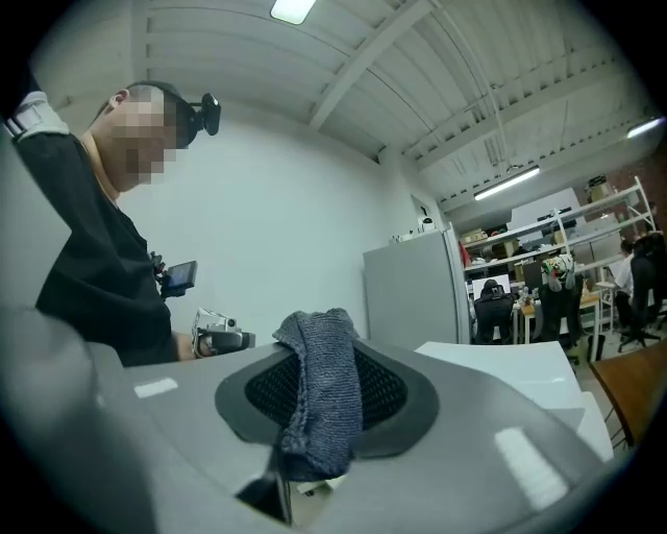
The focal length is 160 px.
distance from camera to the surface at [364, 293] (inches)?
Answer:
40.5
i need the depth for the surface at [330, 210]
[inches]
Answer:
40.3
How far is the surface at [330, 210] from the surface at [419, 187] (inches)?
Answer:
48.7
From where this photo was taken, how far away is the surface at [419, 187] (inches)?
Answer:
60.9
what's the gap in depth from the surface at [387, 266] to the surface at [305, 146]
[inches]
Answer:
8.5
